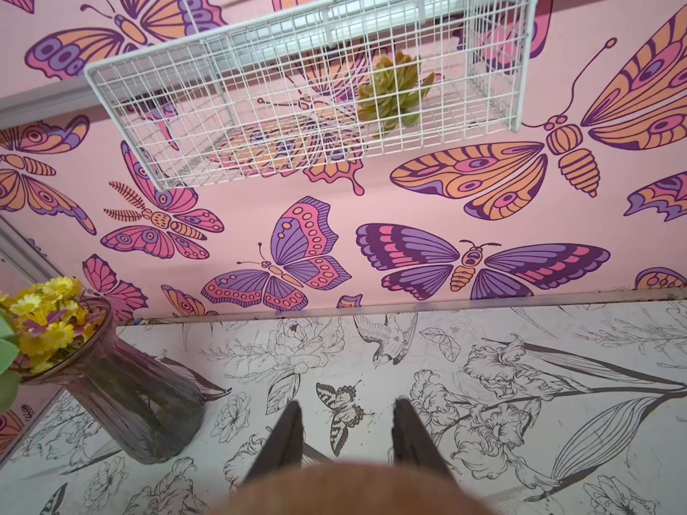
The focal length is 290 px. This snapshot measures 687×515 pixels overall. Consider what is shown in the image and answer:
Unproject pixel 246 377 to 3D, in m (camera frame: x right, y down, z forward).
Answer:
(-0.157, 0.180, 0.475)

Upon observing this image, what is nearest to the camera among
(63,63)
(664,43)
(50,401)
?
(664,43)

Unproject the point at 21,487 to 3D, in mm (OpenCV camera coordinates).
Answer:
(-455, 305, 422)

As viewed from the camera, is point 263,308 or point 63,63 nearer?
point 63,63

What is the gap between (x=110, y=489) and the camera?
0.394 metres

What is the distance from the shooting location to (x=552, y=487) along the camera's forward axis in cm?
30.2

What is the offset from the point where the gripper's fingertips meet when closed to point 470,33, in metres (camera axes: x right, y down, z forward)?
(0.124, -0.255, 0.185)

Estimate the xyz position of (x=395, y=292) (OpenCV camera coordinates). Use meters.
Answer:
(0.095, 0.060, 0.529)

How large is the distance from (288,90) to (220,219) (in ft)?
0.748

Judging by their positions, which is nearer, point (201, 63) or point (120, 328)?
point (201, 63)

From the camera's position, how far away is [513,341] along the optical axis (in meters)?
0.424

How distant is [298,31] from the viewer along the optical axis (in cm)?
27.3

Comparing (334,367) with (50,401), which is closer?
(334,367)

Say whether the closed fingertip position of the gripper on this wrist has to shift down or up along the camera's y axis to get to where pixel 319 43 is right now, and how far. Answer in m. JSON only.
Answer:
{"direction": "up", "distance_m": 0.242}

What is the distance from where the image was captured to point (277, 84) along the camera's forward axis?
343 mm

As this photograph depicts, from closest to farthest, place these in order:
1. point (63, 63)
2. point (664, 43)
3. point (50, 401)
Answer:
point (664, 43), point (63, 63), point (50, 401)

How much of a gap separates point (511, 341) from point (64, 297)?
54.6 cm

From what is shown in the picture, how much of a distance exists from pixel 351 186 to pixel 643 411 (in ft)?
1.415

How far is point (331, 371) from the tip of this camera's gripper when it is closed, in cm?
37.4

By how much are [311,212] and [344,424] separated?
0.930 feet

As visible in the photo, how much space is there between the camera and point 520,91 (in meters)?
0.158

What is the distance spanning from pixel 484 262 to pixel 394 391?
236mm

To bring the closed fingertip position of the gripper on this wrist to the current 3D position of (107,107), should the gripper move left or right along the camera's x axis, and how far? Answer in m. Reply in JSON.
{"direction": "left", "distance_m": 0.158}

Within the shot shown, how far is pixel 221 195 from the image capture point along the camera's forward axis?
1.464 feet

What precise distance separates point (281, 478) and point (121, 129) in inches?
9.14

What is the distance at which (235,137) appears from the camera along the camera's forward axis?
0.388m

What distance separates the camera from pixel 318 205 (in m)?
0.438
